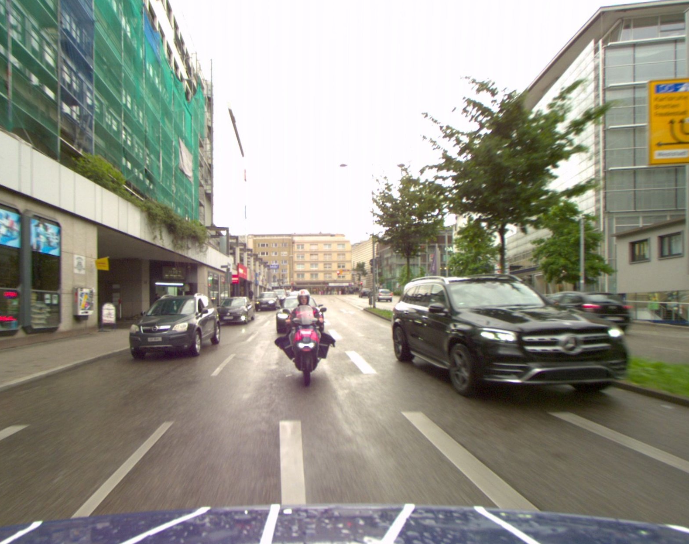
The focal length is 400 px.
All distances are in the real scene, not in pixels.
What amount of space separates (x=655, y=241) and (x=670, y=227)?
1447 mm

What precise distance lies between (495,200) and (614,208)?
111 feet

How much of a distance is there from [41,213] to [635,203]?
142ft

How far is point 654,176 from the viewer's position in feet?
128

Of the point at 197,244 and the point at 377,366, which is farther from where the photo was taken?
the point at 197,244

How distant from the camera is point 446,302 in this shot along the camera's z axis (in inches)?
287

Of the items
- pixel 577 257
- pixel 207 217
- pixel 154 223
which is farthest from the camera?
pixel 207 217

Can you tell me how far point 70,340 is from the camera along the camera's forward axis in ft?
41.2

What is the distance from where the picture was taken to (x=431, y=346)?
7143mm

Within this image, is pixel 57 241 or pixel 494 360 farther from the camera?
pixel 57 241

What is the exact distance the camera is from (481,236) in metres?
12.7

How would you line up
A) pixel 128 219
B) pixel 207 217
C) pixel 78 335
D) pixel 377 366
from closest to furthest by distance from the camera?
pixel 377 366 < pixel 78 335 < pixel 128 219 < pixel 207 217

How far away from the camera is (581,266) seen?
93.7ft

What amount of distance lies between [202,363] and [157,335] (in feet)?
4.38

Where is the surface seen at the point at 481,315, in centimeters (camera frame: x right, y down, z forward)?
(241, 83, 782)

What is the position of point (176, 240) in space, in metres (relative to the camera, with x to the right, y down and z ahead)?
(-10.32, -1.93, 22.97)

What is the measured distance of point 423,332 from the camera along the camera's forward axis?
7.69m

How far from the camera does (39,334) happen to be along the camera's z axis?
36.4 feet

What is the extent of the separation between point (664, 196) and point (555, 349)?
4132cm

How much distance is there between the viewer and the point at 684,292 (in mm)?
33421

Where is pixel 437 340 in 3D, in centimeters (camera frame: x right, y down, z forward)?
(145, 117, 692)

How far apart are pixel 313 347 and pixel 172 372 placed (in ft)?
12.2

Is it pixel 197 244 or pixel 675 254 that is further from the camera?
pixel 675 254
